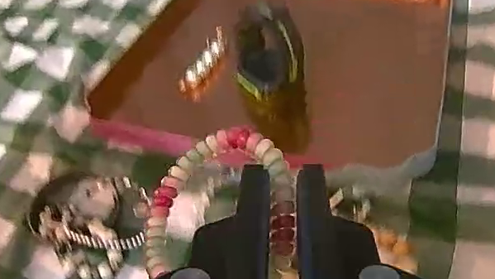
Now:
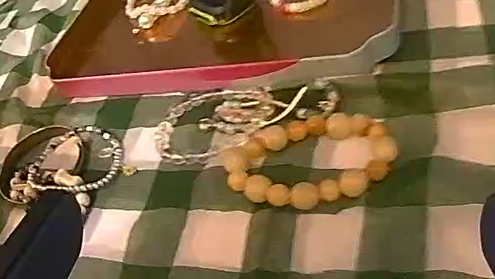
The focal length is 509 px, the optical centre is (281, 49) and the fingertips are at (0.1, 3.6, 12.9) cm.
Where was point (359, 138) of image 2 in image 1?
[384, 250]
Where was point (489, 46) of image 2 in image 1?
out of view
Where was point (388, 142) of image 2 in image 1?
[409, 260]
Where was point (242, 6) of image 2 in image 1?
[289, 87]
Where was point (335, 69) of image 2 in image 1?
[372, 180]
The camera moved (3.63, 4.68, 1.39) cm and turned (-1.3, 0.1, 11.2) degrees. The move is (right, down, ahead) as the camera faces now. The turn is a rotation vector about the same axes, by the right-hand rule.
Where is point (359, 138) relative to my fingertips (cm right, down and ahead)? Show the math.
Match in image 1: (384, 250)
Lens distortion: too large to triangulate
Estimated depth ≈ 24.4 cm
Right of the camera = (x - centre x) × depth / focal length = (359 - 281) × 24.4 / 509 = 3.7 cm
Down from the camera = (y - centre y) × depth / focal length = (138 - 49) × 24.4 / 509 = 4.3 cm
Offset = (right, down, depth) - fingertips = (3.7, 4.3, 24.4) - (0.1, 3.6, 12.9) = (3.6, 0.7, 11.5) cm
Between the fingers? no
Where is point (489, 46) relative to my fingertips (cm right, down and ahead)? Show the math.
Match in image 1: out of view, so can't triangulate
Estimated depth ≈ 27.0 cm
Right of the camera ≈ 11.8 cm
Down from the camera ≈ -0.2 cm
Offset = (right, down, depth) - fingertips = (11.8, -0.2, 27.0) - (0.1, 3.6, 12.9) = (11.7, -3.8, 14.1) cm
Between the fingers? no
